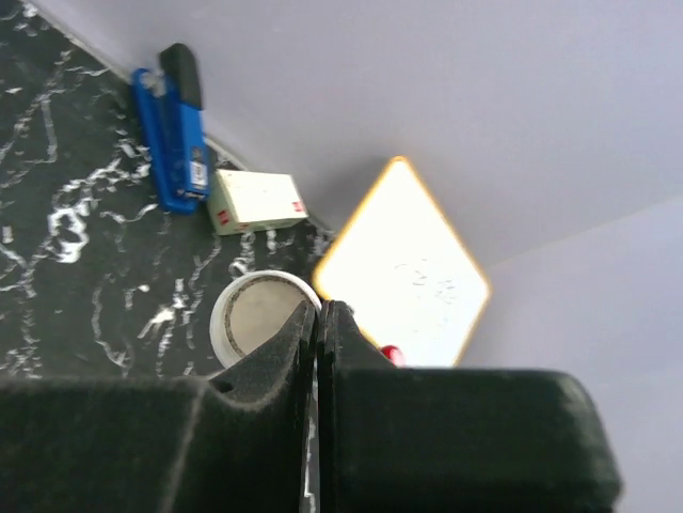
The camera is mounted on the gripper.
- depth to pixel (96,261): 29.4 cm
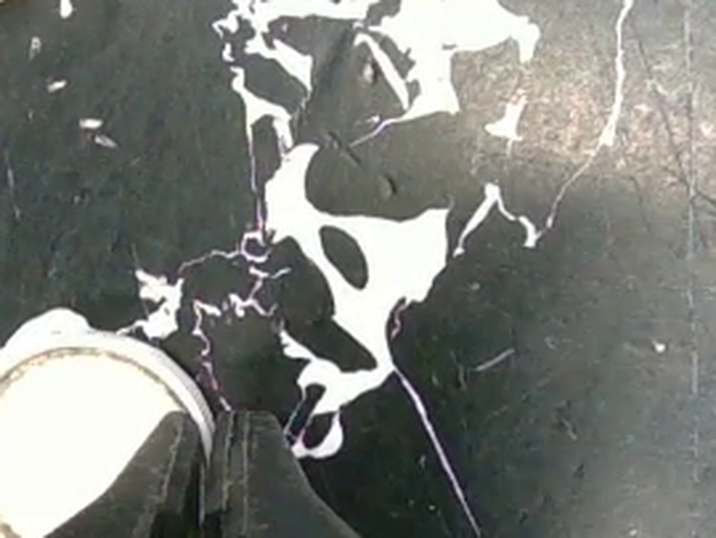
- depth to pixel (444,128): 14.6 cm
